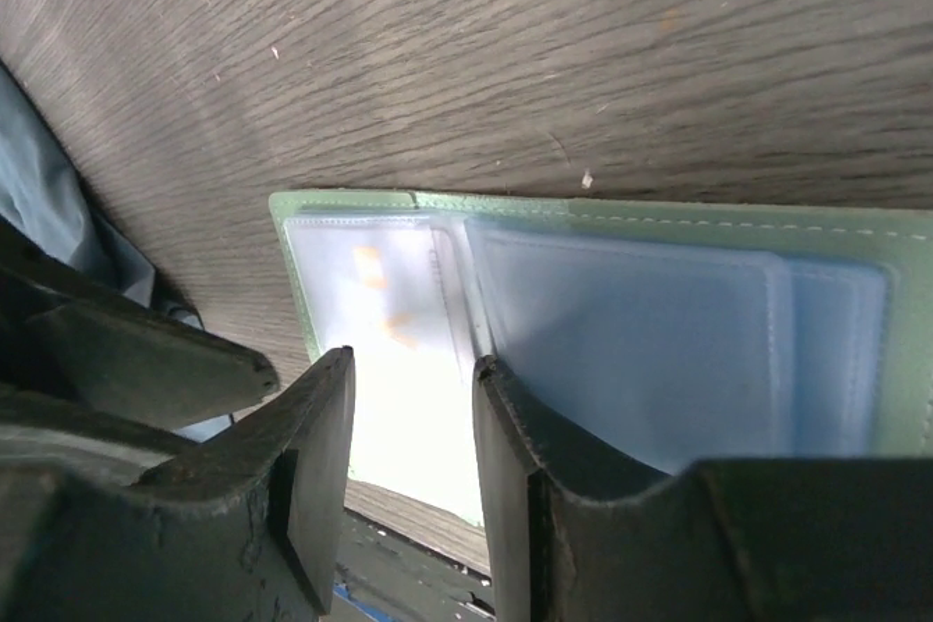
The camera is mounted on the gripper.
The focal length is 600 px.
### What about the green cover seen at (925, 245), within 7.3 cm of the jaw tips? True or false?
False

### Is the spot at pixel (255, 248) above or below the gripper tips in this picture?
Above

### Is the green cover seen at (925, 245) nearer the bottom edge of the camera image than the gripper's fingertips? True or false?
False

